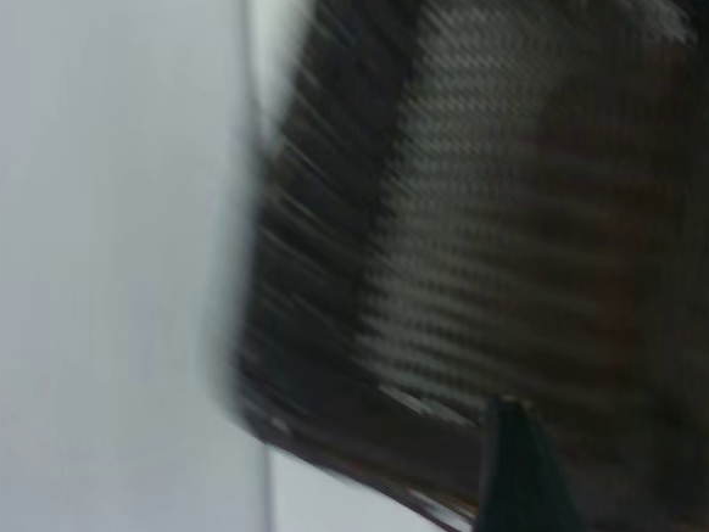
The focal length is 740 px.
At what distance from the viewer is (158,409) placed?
48.6 centimetres

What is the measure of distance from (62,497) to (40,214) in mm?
176

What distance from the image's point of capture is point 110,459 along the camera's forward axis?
48.0cm

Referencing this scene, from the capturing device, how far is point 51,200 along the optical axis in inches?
17.93

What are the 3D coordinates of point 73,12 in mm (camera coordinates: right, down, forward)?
(-166, -150, 450)

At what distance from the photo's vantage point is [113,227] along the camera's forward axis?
1.537ft

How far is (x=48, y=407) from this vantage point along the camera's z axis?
46.6 cm

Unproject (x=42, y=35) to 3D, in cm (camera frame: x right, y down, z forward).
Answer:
(-18.3, -13.5, 44.6)

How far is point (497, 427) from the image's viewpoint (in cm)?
11.6

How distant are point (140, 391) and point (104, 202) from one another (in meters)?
0.12

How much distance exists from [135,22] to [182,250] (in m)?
0.14

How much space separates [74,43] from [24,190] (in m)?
0.09

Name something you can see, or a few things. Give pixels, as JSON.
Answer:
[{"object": "blurred black basket", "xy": [508, 212]}]

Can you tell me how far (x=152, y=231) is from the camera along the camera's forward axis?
0.48 meters

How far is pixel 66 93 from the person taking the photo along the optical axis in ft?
1.48
